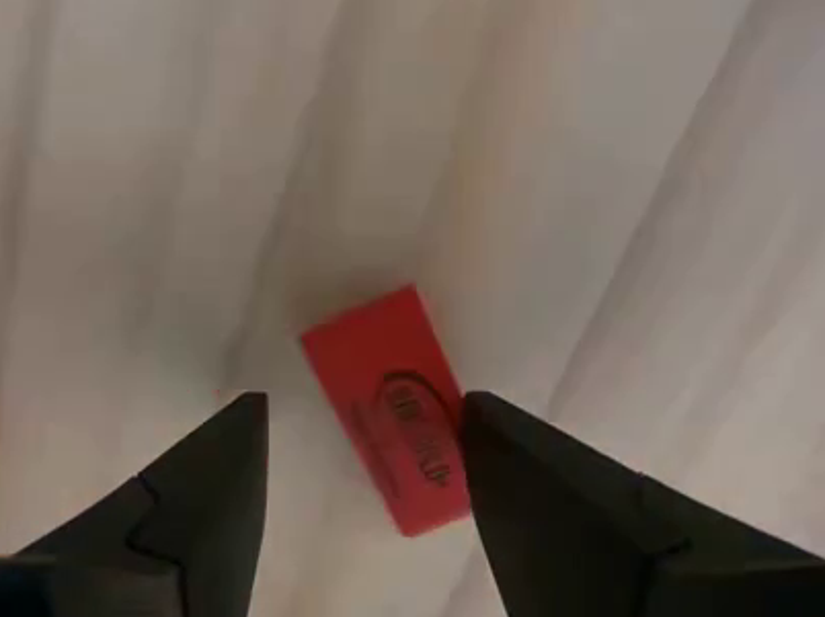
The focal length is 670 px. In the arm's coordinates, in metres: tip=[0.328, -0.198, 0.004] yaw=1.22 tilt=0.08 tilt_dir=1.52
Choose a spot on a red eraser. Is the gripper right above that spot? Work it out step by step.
Red eraser: at (374, 353)
Where the gripper would land: (375, 408)
Error right in the image: about -0.001 m
Error up in the image: about 0.010 m
Image right, in the arm's axes = (cos(yaw), sin(yaw)) = (cos(1.22), sin(1.22)) = (0.344, 0.939)
Image up, in the arm's axes = (-sin(yaw), cos(yaw)) = (-0.939, 0.344)
Move = error right * image right + error up * image up = -0.001 * (0.344, 0.939) + 0.010 * (-0.939, 0.344) = (-0.010, 0.003) m
New position = tip + move = (0.328, -0.198) + (-0.010, 0.003) = (0.318, -0.195) m
Length of the move = sqrt((-0.010)^2 + 0.003^2) = 0.010 m
Lined up (within 0.02 m)? 0.010 < 0.02, so yes
